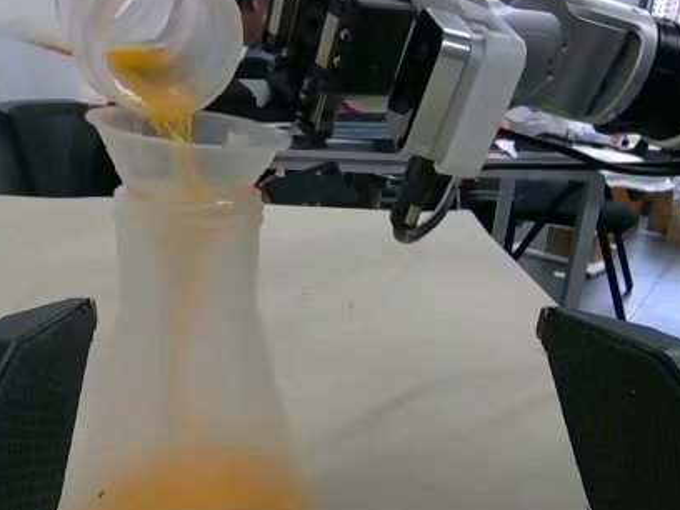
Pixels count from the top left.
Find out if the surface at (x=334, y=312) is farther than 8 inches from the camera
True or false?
True.
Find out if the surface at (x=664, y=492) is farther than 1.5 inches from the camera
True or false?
True.
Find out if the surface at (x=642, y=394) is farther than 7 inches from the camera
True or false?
False.
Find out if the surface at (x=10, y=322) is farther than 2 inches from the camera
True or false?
True.
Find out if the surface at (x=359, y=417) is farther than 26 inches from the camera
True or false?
False.
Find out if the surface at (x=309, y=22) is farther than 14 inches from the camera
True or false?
False.
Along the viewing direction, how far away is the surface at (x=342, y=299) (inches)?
18.5 inches.
